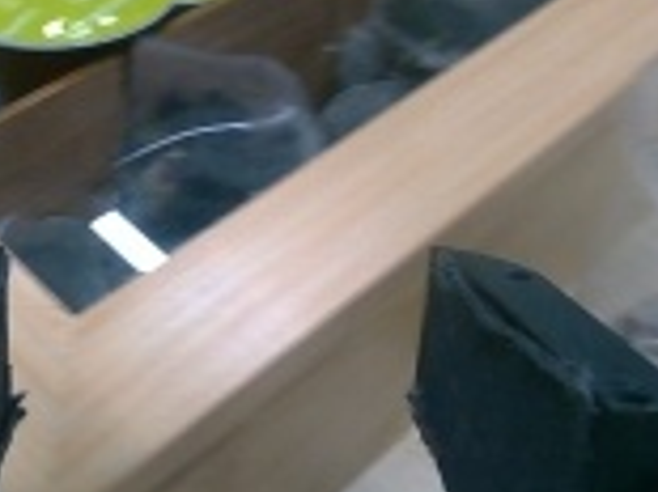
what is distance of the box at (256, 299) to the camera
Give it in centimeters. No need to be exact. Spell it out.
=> fourteen centimetres
